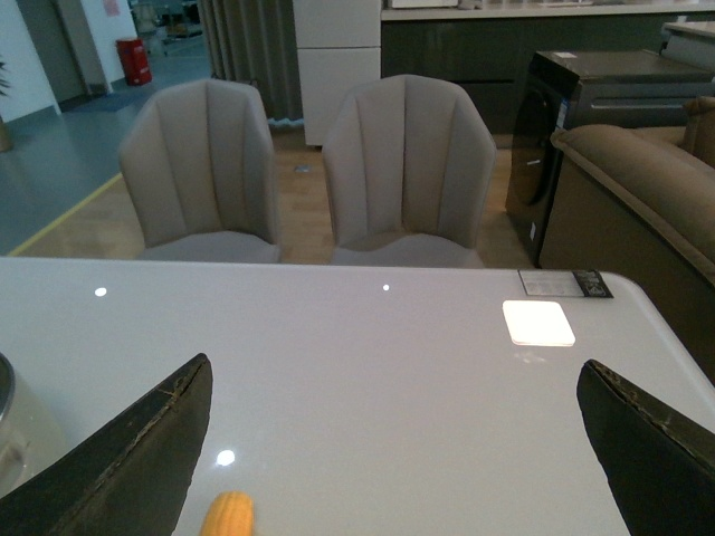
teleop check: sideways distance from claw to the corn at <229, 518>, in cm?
left: 11.7 centimeters
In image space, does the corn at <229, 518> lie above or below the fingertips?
below
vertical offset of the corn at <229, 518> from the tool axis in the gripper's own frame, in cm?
down: 29.7 centimeters
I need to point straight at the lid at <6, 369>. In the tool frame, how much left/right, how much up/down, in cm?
left: 32.2 centimeters and down: 20.1 centimeters
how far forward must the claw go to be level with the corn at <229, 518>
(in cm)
roughly 14.3 centimeters
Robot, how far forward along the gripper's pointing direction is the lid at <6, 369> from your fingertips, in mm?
roughly 220 millimeters
